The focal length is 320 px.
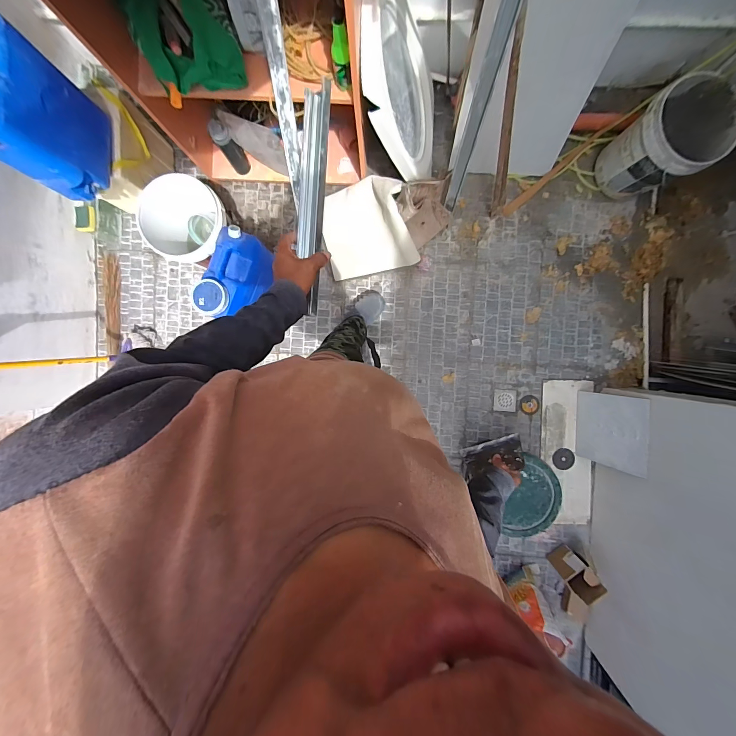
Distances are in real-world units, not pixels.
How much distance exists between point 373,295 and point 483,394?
2.454ft

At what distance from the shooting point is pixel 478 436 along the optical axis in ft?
5.36

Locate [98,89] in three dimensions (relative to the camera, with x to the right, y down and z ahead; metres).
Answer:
(-1.088, -1.126, 1.280)

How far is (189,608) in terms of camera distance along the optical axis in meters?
0.12

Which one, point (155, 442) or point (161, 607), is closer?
point (161, 607)

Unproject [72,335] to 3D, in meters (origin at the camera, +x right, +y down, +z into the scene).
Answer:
(-1.482, -0.165, 1.588)

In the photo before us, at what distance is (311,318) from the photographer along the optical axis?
5.195 ft

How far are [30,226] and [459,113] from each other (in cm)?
196.4

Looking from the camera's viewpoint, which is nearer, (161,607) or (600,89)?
(161,607)

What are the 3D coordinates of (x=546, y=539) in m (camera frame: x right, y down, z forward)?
(0.938, 0.899, 1.662)

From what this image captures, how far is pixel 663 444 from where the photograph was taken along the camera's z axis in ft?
3.95

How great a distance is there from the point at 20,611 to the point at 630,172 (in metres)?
2.09

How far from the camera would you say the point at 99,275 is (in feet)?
5.65

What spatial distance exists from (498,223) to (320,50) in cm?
103.7

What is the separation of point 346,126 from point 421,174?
406 mm

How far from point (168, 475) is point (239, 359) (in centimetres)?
31.4

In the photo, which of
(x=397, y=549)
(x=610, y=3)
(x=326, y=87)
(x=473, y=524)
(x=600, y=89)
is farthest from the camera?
(x=600, y=89)

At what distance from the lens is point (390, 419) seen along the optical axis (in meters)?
0.32

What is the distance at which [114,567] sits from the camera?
11.8cm

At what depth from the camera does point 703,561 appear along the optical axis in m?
1.18

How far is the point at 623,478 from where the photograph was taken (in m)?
1.45

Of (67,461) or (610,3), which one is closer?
(67,461)

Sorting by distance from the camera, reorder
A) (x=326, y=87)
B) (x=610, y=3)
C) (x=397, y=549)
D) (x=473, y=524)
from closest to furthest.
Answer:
(x=397, y=549) < (x=473, y=524) < (x=326, y=87) < (x=610, y=3)
